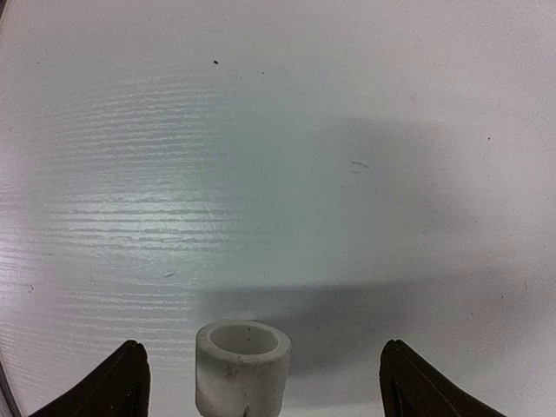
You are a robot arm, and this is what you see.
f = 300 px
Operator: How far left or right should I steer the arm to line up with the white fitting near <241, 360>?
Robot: About 0.012 m to the left, I think.
